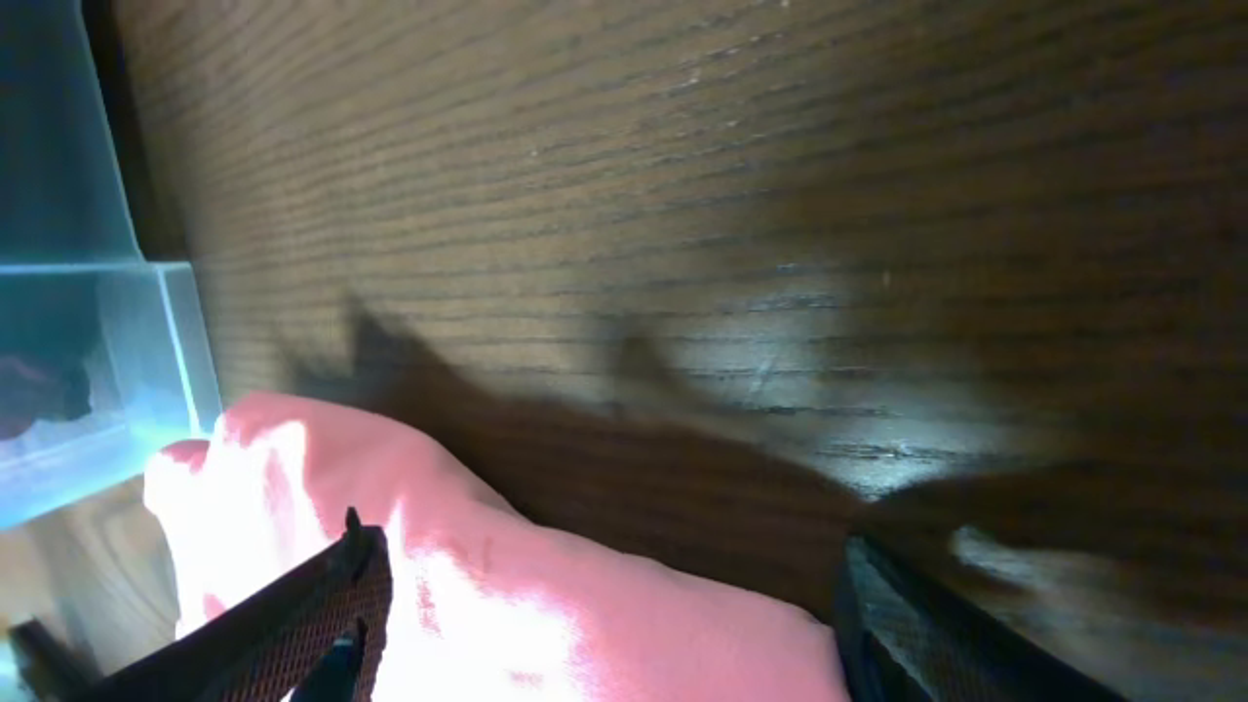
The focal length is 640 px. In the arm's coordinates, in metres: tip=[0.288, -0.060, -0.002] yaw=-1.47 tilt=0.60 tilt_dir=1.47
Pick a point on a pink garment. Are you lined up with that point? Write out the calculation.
Pink garment: at (535, 615)
Spot straight below the gripper: (617, 580)
Error right in the image ≈ -0.010 m
Error up in the image ≈ -0.005 m
Image right, in the arm's axes = (cos(yaw), sin(yaw)) = (cos(-1.47), sin(-1.47)) = (0.101, -0.995)
Image up, in the arm's axes = (-sin(yaw), cos(yaw)) = (0.995, 0.101)
Move = error right * image right + error up * image up = -0.010 * (0.101, -0.995) + (-0.005) * (0.995, 0.101) = (-0.006, 0.009) m
Target = tip + move = (0.288, -0.060) + (-0.006, 0.009) = (0.282, -0.051) m
Distance to move = sqrt((-0.006)^2 + 0.009^2) = 0.011 m
Lined up (within 0.02 m)? 0.011 < 0.02, so yes
